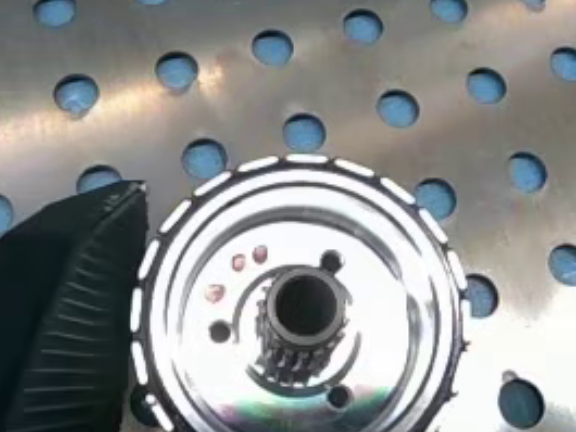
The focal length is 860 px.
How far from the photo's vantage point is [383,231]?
127mm

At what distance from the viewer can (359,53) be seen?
168mm

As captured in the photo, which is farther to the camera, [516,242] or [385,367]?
[516,242]

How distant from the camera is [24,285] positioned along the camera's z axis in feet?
0.248

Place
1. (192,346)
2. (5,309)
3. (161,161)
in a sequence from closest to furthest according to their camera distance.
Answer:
(5,309) → (192,346) → (161,161)

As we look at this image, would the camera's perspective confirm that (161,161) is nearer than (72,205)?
No

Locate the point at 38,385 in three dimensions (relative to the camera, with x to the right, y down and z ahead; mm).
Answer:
(-20, 13, 70)

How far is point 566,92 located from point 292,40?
5.5cm

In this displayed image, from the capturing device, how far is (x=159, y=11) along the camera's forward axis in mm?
168

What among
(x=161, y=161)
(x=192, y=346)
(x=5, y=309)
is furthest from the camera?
(x=161, y=161)

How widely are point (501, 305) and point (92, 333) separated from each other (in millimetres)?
92

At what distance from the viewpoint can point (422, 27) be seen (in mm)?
171

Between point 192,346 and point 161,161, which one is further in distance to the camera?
point 161,161

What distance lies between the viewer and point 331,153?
160 millimetres

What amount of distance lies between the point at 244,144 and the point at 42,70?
1.63 inches

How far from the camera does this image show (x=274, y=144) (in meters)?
0.160

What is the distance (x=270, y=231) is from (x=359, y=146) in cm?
4.2

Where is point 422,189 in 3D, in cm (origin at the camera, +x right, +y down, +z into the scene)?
(2.5, -0.5, 16.2)

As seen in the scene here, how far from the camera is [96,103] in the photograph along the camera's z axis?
16.1 cm

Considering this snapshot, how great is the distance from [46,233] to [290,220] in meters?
0.050

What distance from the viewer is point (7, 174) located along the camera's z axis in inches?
6.10

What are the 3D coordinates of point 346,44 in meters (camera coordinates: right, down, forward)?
(0.012, -0.034, 0.169)
